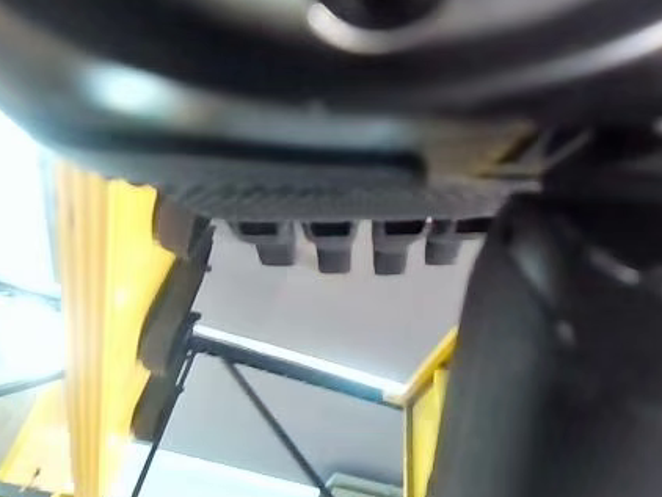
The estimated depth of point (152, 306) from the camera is 72.2 cm.
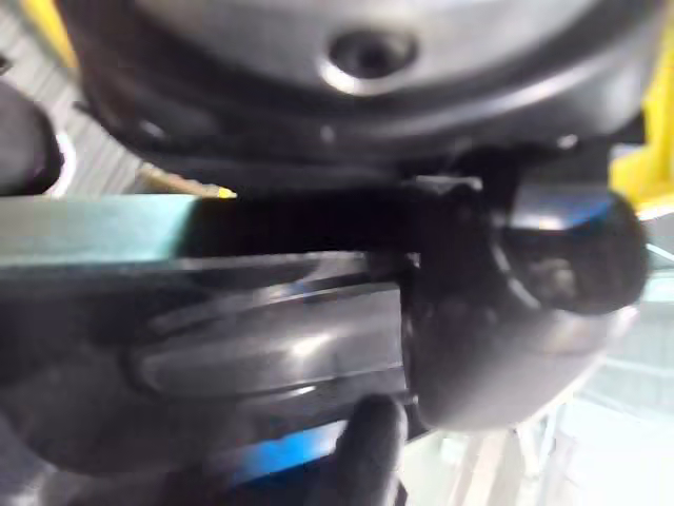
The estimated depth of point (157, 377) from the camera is 9.6 cm.
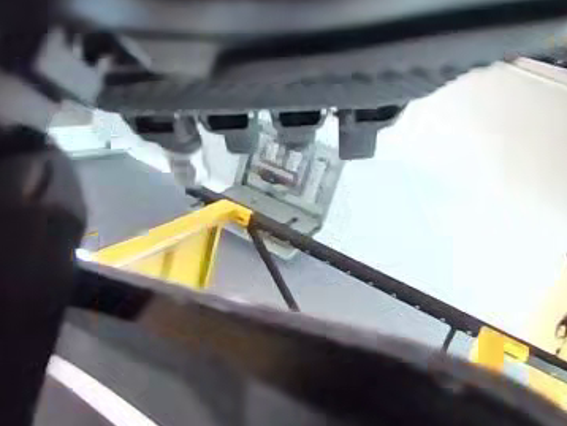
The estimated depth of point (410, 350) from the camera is 7.5 cm.
